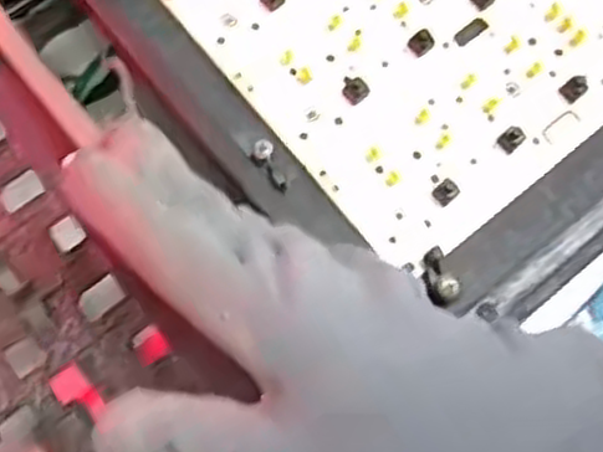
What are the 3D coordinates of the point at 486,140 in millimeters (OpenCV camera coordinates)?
(73, -34, 358)

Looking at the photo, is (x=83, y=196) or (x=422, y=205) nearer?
(x=83, y=196)

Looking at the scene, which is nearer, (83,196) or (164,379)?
(83,196)

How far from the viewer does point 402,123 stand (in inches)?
14.04

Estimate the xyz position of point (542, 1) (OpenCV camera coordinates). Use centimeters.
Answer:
(10.0, -9.3, 37.0)

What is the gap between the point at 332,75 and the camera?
1.183 ft

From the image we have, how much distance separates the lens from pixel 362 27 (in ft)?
1.200

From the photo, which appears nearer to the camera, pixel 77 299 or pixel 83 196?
pixel 83 196

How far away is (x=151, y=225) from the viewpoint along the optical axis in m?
0.282

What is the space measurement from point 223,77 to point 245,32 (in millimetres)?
22

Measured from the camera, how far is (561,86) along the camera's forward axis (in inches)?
14.23

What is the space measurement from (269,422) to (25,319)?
0.396ft

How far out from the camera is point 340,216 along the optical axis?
0.346 m

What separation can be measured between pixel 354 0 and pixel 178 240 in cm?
14.5

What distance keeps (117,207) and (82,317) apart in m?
0.070

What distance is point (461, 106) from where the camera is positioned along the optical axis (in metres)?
0.360

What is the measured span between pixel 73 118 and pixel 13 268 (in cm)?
6.2

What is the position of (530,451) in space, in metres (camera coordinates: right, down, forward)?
(0.065, 0.064, 0.263)

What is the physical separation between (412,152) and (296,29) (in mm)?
69

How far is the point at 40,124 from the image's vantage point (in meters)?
0.347

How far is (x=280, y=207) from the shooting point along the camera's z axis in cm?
34.0
